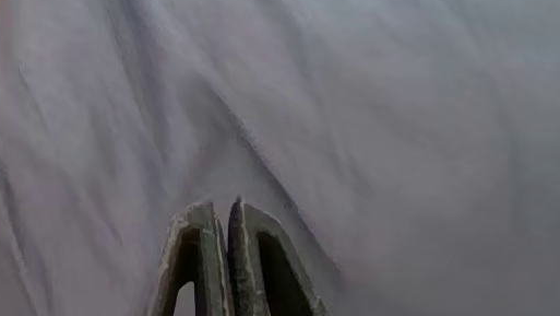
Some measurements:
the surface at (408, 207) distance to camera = 300 mm
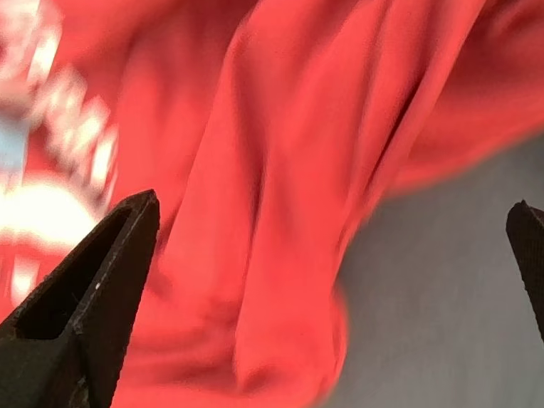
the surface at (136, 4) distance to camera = 156 mm
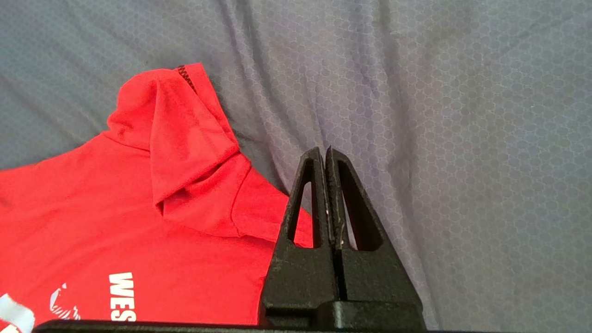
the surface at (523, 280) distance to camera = 201 mm
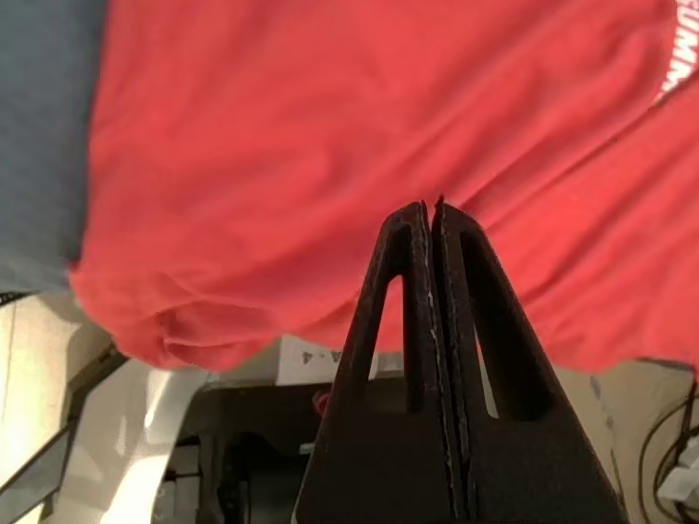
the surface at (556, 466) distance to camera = 78 mm
